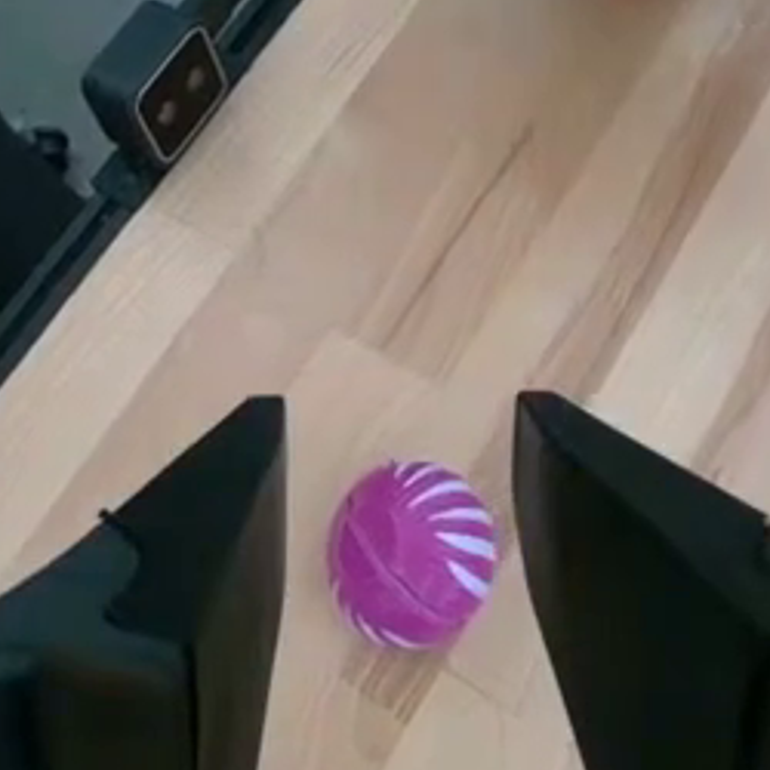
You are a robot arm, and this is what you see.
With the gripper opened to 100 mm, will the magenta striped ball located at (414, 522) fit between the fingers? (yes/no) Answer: yes
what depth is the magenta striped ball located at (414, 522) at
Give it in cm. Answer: 29.1
